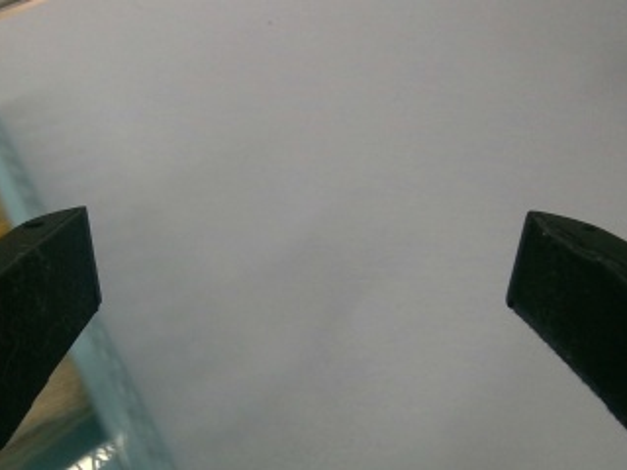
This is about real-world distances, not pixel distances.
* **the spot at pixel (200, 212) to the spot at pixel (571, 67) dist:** 0.268 metres
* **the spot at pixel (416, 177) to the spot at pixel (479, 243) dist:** 0.050 metres
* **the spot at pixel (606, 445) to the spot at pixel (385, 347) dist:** 0.097 metres
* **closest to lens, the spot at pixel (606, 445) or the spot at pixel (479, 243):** the spot at pixel (606, 445)
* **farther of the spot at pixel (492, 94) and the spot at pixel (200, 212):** the spot at pixel (492, 94)
